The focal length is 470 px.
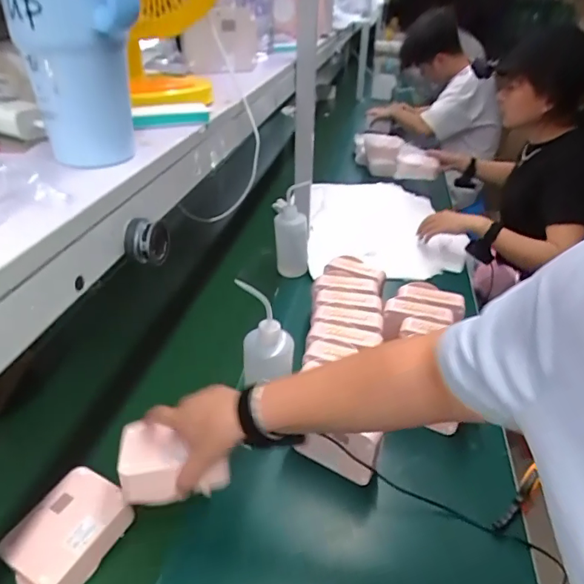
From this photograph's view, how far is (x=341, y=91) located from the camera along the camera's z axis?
265.8 cm

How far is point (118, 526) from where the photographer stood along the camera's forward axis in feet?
1.91

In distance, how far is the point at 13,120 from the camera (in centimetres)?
45.7

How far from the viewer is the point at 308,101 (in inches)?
38.57

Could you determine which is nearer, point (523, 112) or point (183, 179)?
point (183, 179)

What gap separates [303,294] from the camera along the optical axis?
41.79 inches

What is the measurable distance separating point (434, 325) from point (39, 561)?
25.25 inches

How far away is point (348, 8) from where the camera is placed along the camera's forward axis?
2.05 meters

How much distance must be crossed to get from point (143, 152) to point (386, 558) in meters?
0.58

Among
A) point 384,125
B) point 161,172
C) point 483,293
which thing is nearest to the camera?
point 161,172

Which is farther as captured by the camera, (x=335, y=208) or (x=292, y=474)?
(x=335, y=208)

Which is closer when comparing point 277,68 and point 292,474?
point 292,474

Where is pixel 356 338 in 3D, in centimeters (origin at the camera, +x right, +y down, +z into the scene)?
(10.6, 7.6, 77.5)

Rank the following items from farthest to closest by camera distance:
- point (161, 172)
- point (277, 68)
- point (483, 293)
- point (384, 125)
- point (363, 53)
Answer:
point (363, 53), point (384, 125), point (483, 293), point (277, 68), point (161, 172)

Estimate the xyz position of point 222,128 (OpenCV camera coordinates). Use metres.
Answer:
(-0.083, -0.195, 0.561)

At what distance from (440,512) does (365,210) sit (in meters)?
0.87

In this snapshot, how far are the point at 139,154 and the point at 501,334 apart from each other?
0.35 metres

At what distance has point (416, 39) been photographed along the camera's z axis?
5.658 ft

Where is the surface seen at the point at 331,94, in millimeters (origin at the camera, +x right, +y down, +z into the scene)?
(209, -1037, 2477)

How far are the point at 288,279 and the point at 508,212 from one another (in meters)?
0.52

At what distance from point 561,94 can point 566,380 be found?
95.1cm

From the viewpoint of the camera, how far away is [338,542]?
64.1cm

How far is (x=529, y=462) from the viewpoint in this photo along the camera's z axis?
2.139ft
